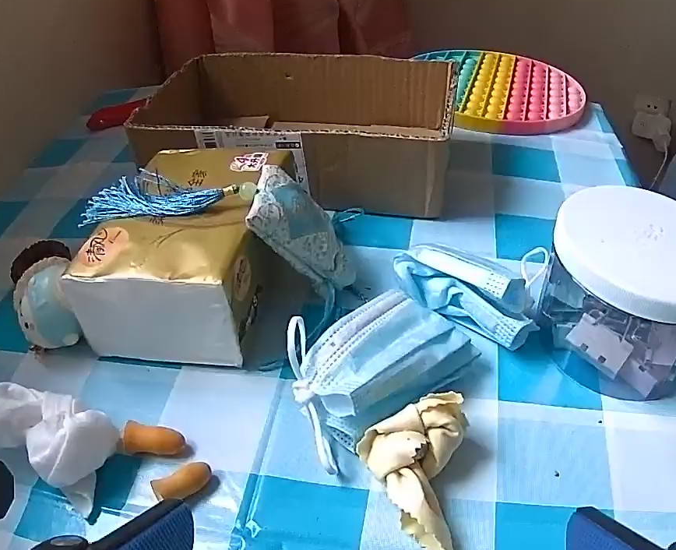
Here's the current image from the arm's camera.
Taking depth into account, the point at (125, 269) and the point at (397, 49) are 98.6 cm apart.
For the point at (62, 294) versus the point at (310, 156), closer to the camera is the point at (62, 294).
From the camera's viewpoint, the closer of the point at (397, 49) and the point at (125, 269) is the point at (125, 269).
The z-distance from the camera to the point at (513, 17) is 112.5 cm.
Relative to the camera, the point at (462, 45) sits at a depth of 119.0 cm.
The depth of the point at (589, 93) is 118.9 cm.
